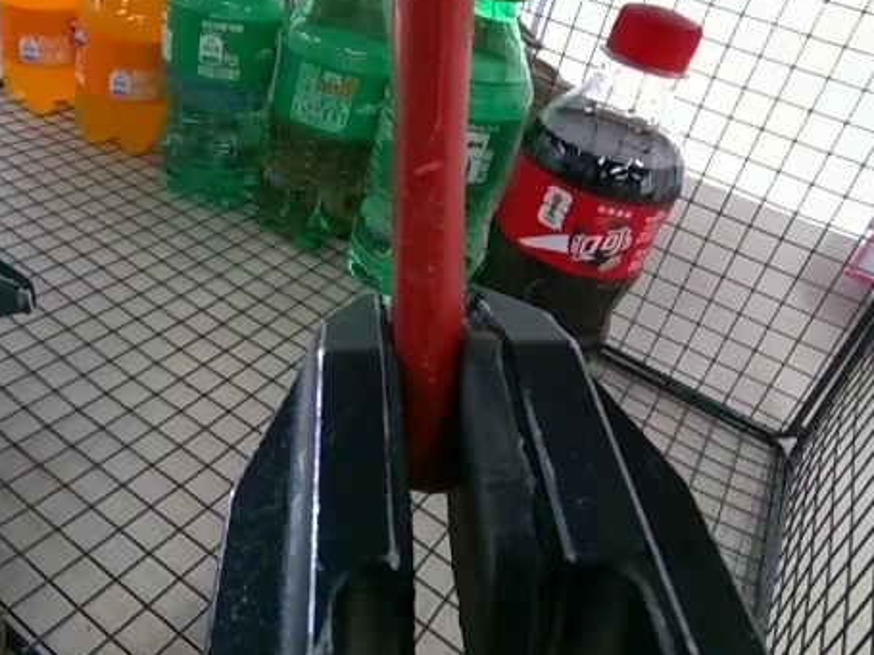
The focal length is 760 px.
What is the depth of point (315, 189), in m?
0.38
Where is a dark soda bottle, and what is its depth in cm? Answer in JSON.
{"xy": [596, 179], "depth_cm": 27.3}
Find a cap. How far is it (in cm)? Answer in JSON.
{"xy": [652, 37], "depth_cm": 26.1}
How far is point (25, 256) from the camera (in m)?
0.35
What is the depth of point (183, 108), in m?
0.39
